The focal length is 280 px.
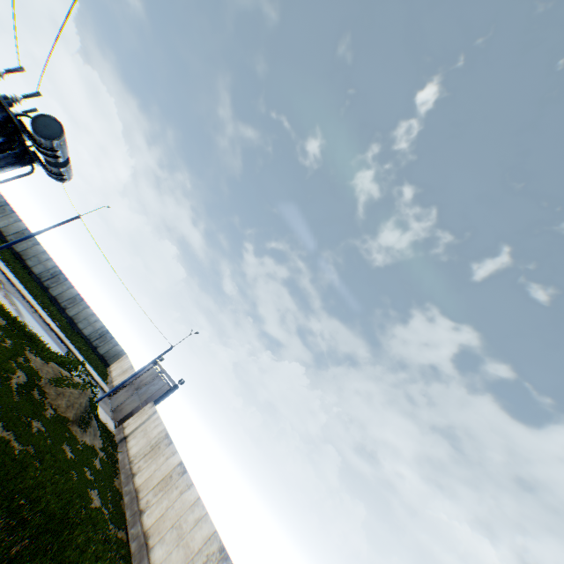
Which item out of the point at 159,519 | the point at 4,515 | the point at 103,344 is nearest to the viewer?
the point at 4,515

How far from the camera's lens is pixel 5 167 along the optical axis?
989 cm

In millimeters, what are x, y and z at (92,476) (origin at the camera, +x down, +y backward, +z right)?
(10928, -15859, -10631)

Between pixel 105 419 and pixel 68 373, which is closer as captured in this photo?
pixel 68 373

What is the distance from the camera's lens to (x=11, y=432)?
11930mm

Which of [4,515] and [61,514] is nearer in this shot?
[4,515]

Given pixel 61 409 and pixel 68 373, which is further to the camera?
pixel 68 373

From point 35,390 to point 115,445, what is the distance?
1038 centimetres

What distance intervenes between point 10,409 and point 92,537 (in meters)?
6.41

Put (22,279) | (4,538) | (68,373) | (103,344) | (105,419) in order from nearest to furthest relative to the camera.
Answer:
1. (4,538)
2. (68,373)
3. (105,419)
4. (22,279)
5. (103,344)

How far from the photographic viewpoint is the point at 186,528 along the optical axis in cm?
1352

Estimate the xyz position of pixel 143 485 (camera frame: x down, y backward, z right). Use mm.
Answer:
(12583, -17469, -8598)

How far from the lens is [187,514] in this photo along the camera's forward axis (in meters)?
14.2

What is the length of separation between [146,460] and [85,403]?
572 cm

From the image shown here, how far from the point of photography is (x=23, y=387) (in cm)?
1443

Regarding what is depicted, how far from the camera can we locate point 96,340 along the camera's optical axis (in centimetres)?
4384

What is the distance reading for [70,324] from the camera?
4206 cm

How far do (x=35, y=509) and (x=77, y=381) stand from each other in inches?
485

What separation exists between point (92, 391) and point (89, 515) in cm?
1117

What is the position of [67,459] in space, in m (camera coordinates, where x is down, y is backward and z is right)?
(8.84, -14.03, -10.68)

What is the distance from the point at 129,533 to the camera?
48.3ft

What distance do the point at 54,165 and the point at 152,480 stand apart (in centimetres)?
1801

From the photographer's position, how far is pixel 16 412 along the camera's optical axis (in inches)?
492
